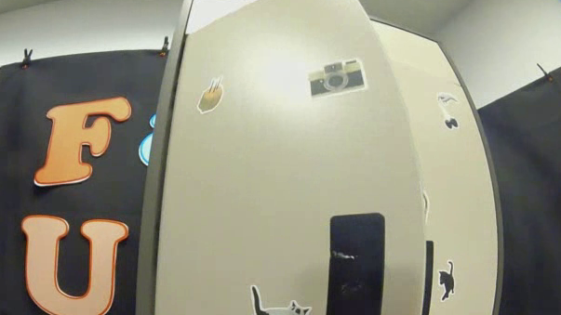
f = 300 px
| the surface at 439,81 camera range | 52.9 cm |
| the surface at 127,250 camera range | 66.9 cm |
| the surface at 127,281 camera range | 63.9 cm |
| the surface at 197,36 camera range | 42.4 cm |
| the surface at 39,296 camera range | 53.1 cm |
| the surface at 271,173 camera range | 27.8 cm |
